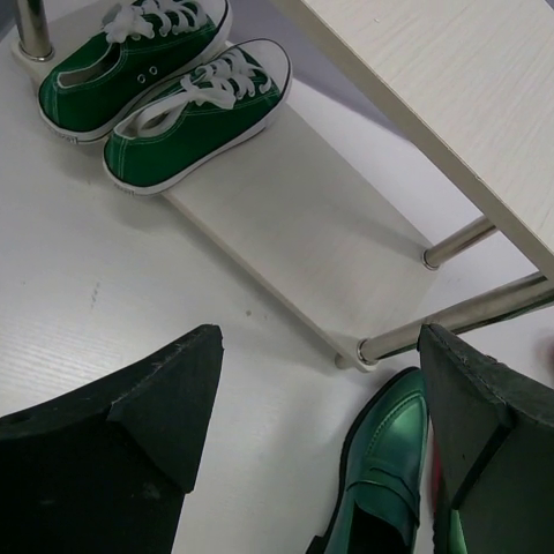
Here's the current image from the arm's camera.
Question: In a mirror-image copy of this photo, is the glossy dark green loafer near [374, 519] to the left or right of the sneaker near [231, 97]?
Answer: left

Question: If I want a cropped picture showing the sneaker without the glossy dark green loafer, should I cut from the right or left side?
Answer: right

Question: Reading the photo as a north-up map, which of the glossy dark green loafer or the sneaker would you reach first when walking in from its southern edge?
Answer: the glossy dark green loafer

